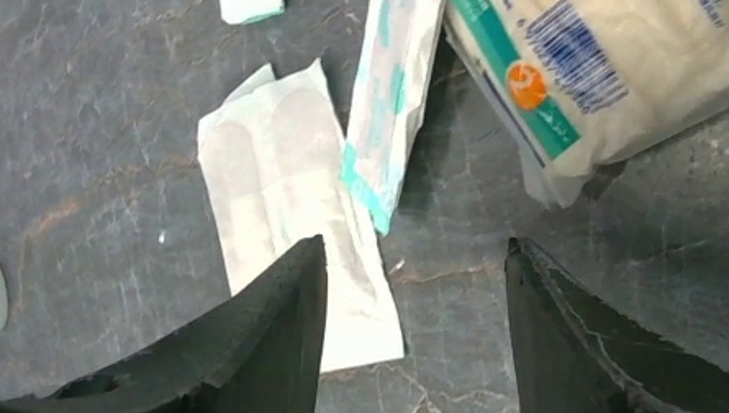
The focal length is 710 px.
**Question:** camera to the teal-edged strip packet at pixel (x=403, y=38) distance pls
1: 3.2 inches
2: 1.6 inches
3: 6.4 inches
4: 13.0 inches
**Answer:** 3

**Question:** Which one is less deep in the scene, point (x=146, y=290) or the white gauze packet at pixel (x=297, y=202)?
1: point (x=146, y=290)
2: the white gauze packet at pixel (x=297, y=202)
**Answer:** 2

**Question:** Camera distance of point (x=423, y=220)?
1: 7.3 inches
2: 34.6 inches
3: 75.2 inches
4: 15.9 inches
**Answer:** 1

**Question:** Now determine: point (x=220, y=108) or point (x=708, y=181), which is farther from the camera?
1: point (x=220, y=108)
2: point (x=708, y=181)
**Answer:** 1

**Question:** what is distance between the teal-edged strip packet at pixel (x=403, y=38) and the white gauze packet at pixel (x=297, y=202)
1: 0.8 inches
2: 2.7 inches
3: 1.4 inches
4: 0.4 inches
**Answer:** 2

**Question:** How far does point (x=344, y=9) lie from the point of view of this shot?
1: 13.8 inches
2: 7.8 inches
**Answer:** 2

